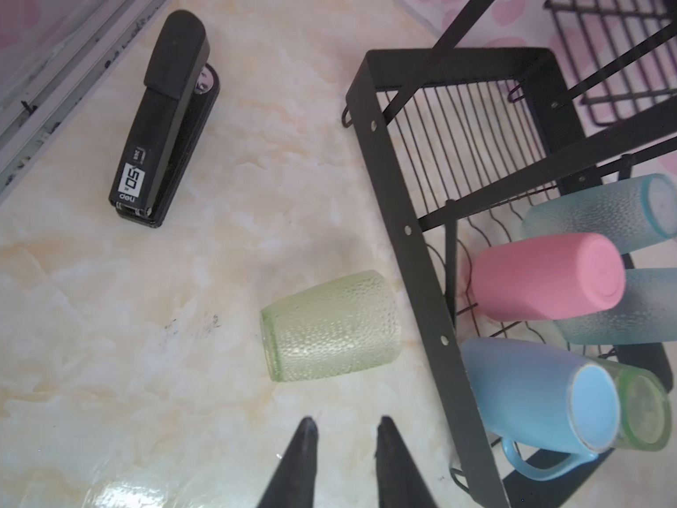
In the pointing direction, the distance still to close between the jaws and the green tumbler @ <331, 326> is 0.110m.
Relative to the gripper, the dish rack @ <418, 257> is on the right.
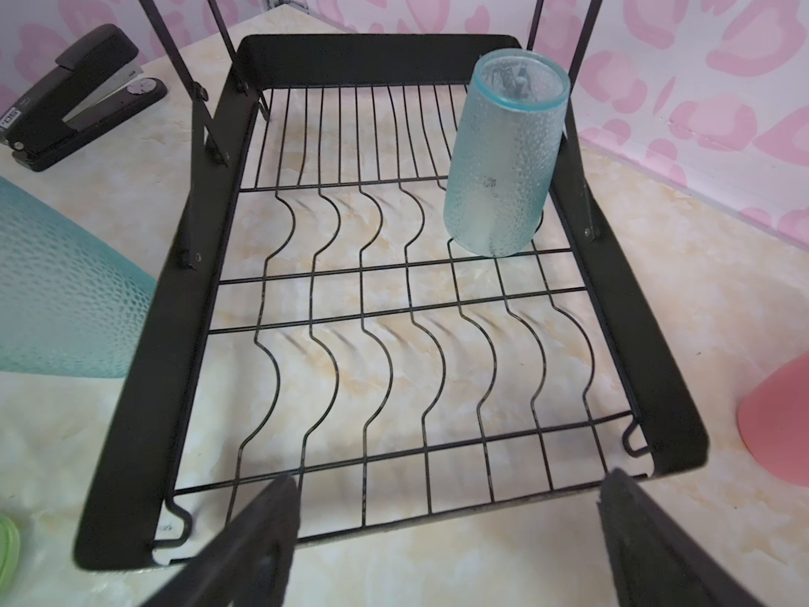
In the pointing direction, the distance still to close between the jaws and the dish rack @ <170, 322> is 0.117m.
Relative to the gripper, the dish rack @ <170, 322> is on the left.
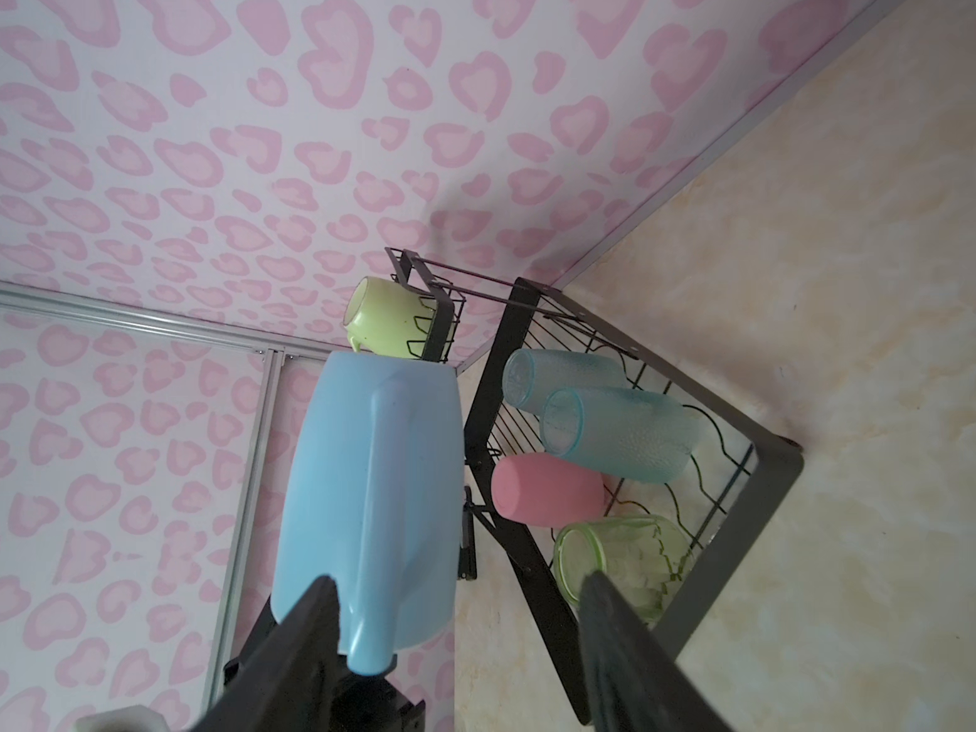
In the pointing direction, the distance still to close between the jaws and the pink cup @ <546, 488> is 0.266m.
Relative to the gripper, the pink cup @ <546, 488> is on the right.
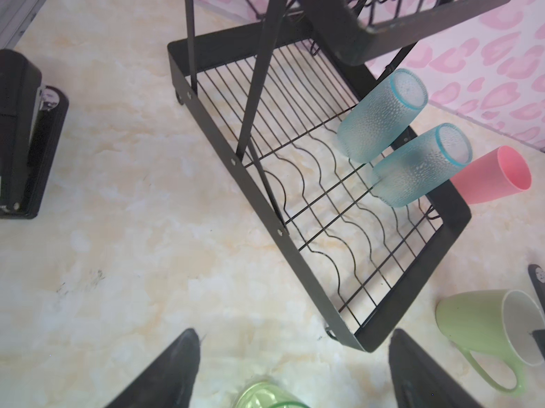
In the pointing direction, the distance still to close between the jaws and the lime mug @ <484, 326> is 0.140m.
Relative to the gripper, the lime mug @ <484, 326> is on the right.
